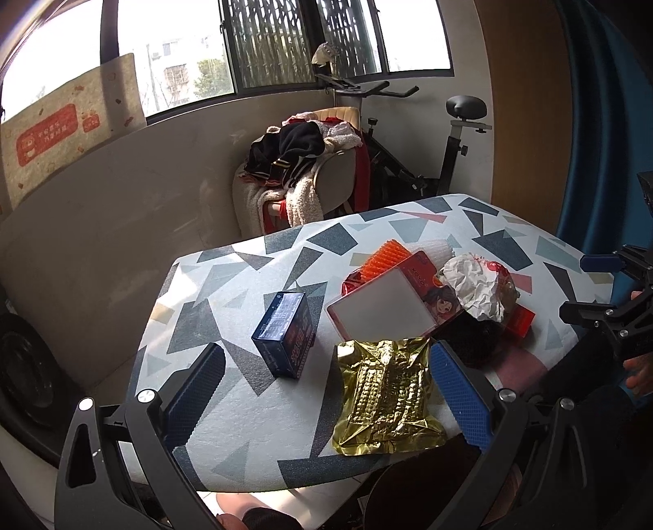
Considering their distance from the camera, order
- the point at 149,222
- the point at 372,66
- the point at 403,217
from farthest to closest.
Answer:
1. the point at 372,66
2. the point at 149,222
3. the point at 403,217

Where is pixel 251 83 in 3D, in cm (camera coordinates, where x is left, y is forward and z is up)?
(46.0, 119.6, 117.4)

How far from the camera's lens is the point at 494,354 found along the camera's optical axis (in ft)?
0.862

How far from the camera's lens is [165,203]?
3.226ft

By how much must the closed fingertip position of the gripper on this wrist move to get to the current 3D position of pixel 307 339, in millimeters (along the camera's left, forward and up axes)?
(23, 199, -57)

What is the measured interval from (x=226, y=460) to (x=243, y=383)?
0.112 m

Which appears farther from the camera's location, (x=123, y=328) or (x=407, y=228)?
(x=123, y=328)

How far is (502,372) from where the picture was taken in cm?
23.9

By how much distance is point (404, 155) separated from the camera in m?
1.410

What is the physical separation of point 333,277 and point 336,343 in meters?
0.155

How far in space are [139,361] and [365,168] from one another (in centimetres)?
112.4

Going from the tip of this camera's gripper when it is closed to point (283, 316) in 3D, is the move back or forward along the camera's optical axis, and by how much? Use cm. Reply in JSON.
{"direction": "forward", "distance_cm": 15.6}

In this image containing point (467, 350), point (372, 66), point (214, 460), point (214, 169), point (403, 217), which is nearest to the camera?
point (214, 460)

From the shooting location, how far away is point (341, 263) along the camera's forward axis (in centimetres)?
49.5

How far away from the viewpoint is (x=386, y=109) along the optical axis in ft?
4.300

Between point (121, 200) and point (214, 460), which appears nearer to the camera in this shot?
point (214, 460)

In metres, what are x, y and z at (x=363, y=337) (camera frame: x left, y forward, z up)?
(-0.046, 0.295, -0.080)

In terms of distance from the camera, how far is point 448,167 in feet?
3.430

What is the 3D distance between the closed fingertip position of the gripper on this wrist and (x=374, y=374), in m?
0.147

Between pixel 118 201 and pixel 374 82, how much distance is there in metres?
1.627

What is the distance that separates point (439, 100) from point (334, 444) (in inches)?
60.84

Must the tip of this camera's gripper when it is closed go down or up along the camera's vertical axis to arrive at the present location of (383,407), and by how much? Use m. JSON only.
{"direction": "down", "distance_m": 0.103}

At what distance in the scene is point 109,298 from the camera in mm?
876

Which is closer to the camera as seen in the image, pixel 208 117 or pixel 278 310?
pixel 278 310

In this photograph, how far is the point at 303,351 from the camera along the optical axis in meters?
0.311

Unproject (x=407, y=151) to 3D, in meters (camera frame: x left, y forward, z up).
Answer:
(-0.514, 1.382, 0.745)

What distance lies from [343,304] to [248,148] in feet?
4.033
